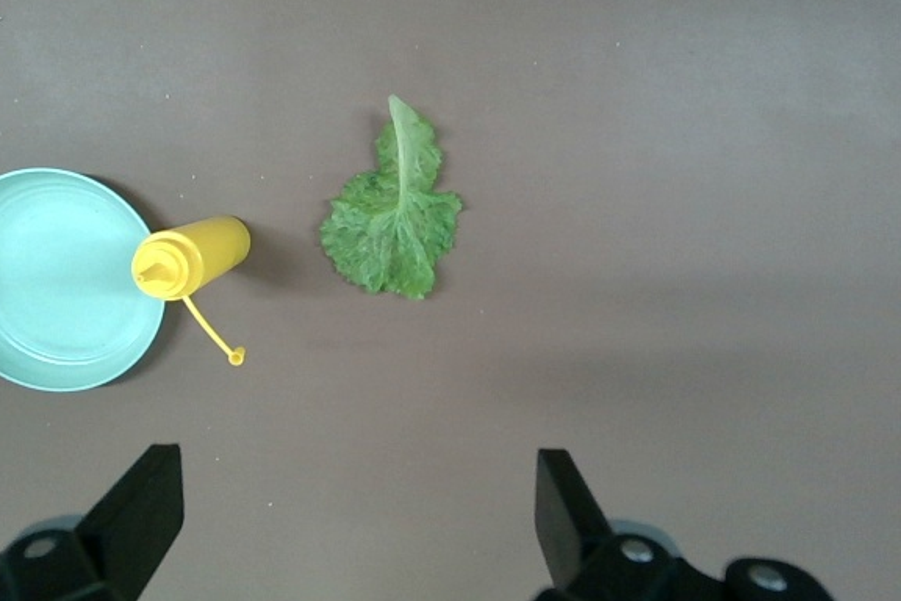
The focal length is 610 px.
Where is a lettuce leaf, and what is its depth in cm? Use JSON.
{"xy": [399, 216], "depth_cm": 52.2}
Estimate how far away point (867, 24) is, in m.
0.515
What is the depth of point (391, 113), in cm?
52.9
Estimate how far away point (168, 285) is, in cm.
39.2
